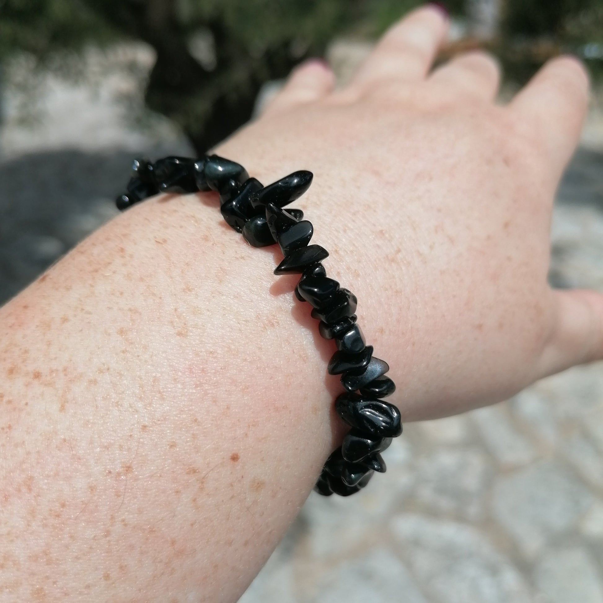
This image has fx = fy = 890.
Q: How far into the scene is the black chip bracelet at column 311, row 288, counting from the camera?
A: 14.8 cm
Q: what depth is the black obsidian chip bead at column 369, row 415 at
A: 15.0 cm
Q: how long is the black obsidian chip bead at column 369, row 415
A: 1.2 cm
